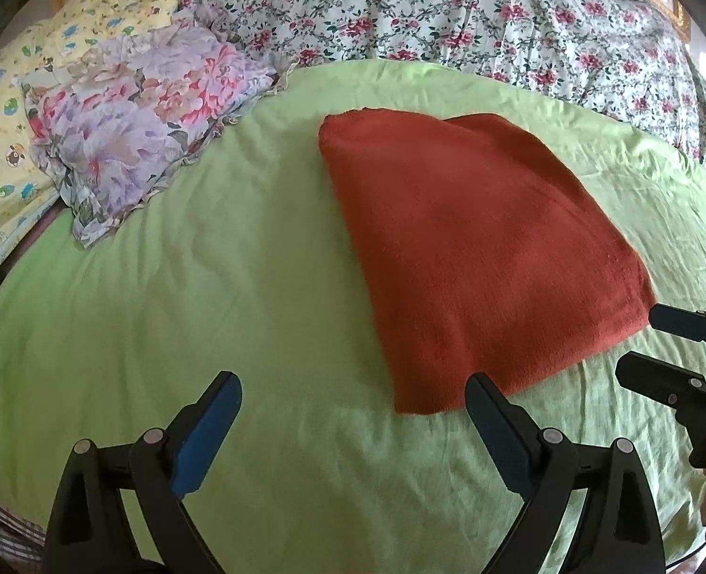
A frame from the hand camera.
In camera coordinates, point <454, 344> has a depth of 5.9 inches.
Seen from the camera, point <219, 339> lies at a depth of 7.4 inches.
Of the two, point <140, 300> and point <415, 432>, the farther is point <140, 300>.
The estimated depth of point <242, 511> from the camera is 4.8 inches.
Point <424, 457> is at a depth of 5.5 inches.
The depth of point <158, 180> is 11.7 inches.
